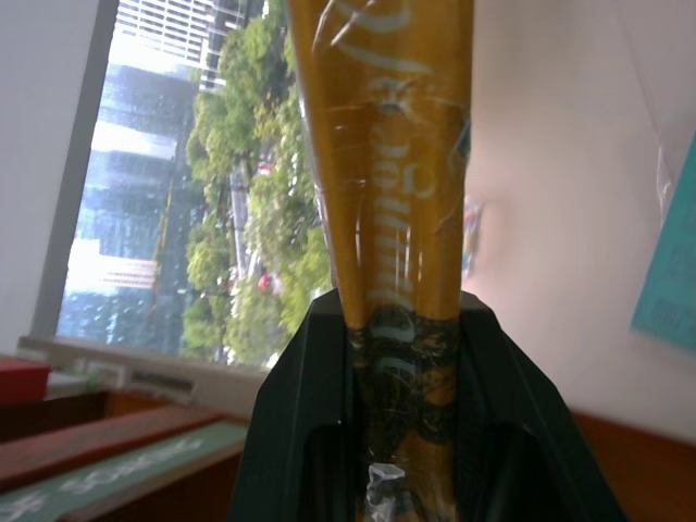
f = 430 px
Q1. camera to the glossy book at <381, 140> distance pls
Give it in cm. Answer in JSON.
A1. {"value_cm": 6.0}

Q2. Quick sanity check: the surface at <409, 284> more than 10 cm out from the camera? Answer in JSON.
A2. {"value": false}

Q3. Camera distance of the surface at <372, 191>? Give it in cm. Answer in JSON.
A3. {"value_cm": 6.1}

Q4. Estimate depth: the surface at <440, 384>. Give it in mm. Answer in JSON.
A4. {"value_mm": 65}

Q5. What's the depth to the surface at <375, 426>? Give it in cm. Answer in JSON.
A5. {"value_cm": 6.9}

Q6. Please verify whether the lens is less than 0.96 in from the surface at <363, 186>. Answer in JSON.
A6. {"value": false}

